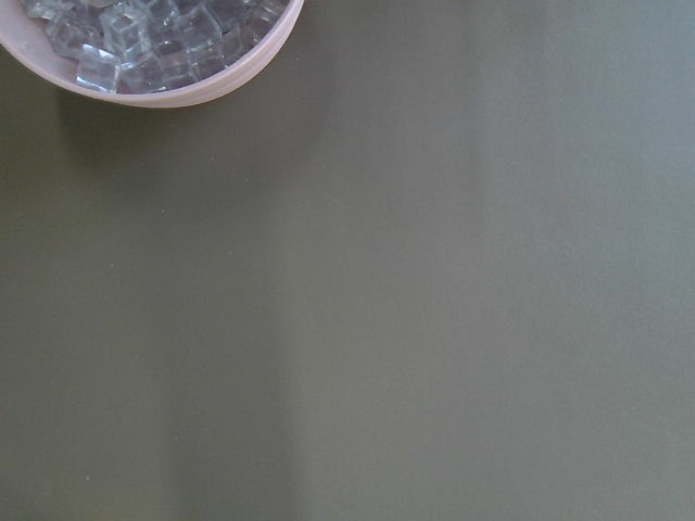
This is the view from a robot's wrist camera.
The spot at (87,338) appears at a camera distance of 362 mm.
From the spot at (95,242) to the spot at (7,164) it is 86 mm.
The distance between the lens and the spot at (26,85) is 364 mm.
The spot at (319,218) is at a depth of 360 mm.
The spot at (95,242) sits 362 mm from the camera.
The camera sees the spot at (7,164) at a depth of 363 mm.
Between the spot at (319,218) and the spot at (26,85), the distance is 235 mm.
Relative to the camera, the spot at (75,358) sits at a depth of 362 mm.
